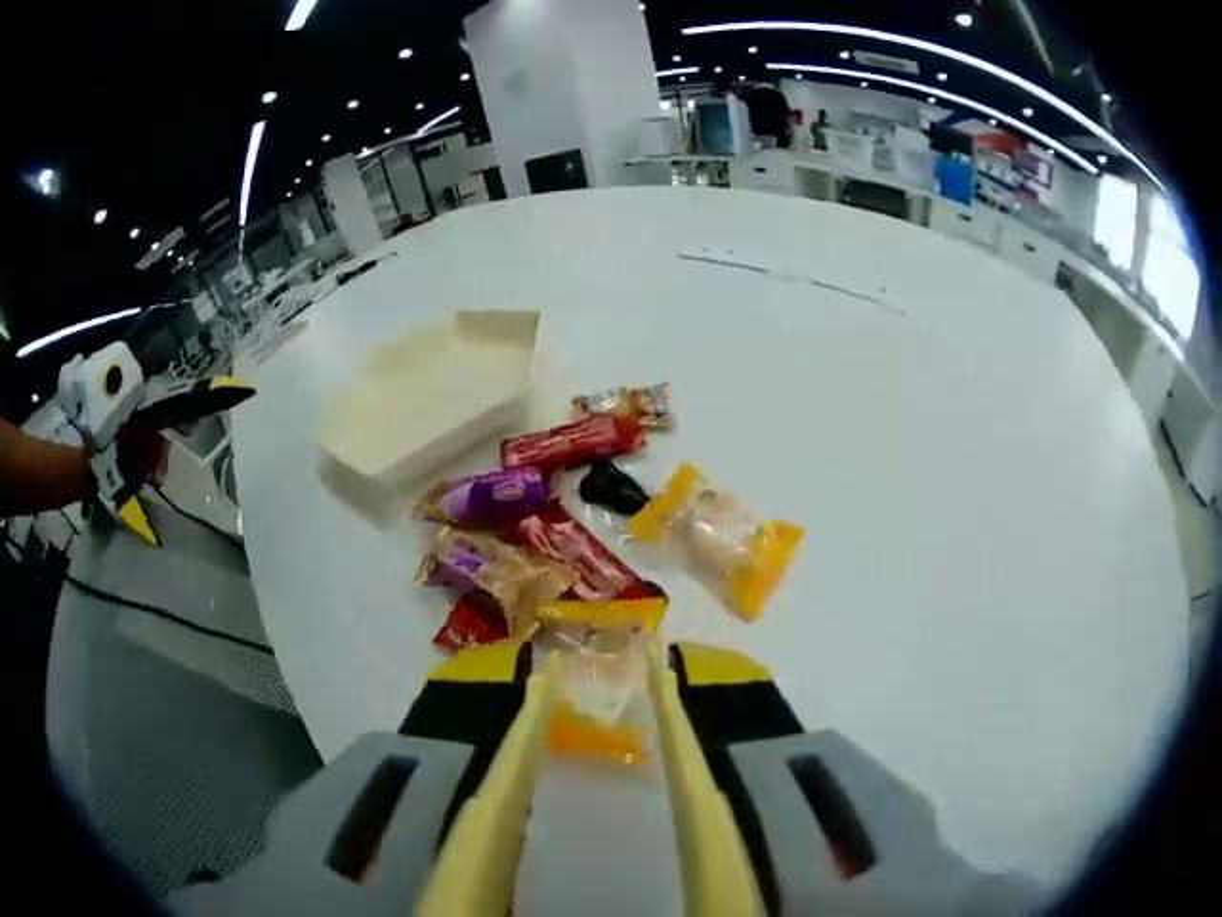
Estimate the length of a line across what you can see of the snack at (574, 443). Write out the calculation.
True span ≈ 8.3 cm
Edges: (502, 463), (638, 426)
Span in the image = √((638 − 502)² + (463 − 426)²) = 141 px
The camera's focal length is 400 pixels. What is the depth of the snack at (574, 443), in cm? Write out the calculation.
Distance from the camera = focal length × true span ÷ span in the image = 400 × 8.3 ÷ 141 = 23.5 cm
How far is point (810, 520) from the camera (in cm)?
18.3
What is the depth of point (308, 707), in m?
0.150
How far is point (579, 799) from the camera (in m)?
0.116
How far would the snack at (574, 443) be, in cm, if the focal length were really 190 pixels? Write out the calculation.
Distance from the camera = focal length × true span ÷ span in the image = 190 × 8.3 ÷ 141 = 11.2 cm
